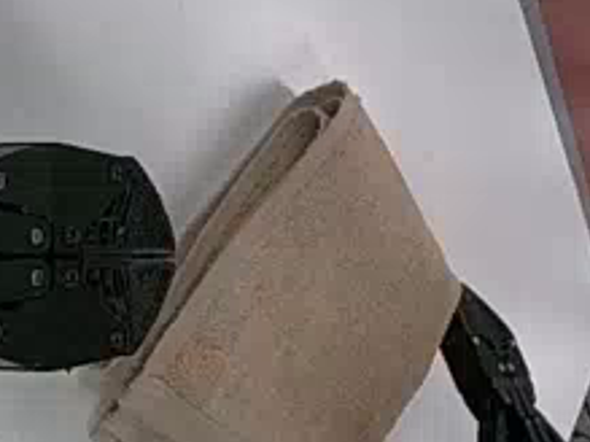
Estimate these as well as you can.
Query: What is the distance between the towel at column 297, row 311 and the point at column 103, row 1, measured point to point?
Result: 0.166 m.
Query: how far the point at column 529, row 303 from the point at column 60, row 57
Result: 0.517 m.
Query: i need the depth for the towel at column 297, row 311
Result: 0.305 m.
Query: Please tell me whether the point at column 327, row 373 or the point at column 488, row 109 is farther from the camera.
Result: The point at column 488, row 109.
